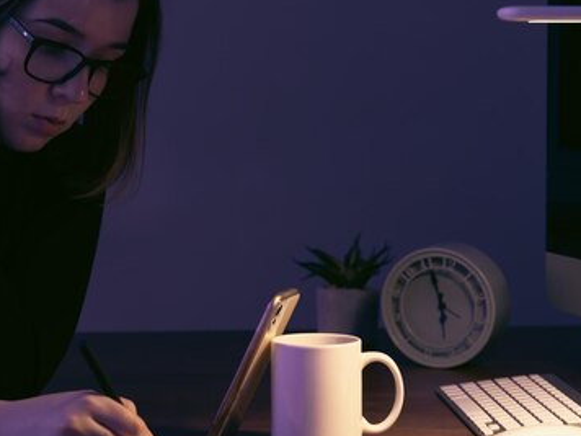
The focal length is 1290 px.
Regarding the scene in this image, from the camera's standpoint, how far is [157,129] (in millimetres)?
2298

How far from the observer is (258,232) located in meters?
2.32

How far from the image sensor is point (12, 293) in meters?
1.66

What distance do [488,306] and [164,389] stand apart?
48cm

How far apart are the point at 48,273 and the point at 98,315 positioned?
59 centimetres

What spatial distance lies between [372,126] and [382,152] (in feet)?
0.17

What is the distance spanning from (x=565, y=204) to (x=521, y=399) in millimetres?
406

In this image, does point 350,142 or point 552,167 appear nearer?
point 552,167

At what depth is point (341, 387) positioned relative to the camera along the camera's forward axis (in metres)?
1.32

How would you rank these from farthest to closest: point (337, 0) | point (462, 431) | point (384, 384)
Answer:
point (337, 0) → point (384, 384) → point (462, 431)

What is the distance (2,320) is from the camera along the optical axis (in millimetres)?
1621

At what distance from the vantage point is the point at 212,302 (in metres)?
2.33

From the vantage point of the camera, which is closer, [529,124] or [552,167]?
[552,167]

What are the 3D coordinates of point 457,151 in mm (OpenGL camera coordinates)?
(303, 121, -2330)

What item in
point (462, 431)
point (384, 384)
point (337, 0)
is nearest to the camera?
point (462, 431)

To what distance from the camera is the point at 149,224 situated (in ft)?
7.60

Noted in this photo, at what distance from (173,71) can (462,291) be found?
712 millimetres

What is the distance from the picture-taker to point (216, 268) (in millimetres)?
2321

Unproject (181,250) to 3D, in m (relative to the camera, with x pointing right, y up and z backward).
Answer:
(-0.20, -0.06, -2.32)

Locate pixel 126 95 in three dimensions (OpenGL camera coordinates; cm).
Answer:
(-23, 17, -177)

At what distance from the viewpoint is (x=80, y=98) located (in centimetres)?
154

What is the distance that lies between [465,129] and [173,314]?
62 cm
